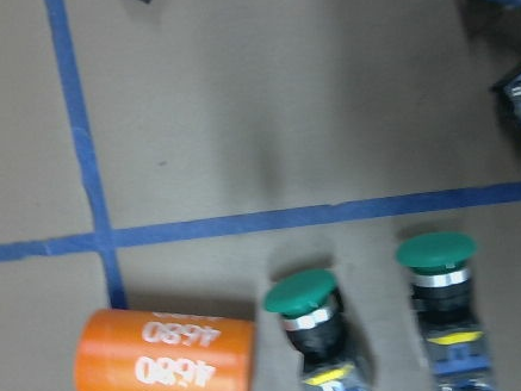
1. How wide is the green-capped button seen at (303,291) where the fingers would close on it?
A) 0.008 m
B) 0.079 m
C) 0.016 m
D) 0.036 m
D
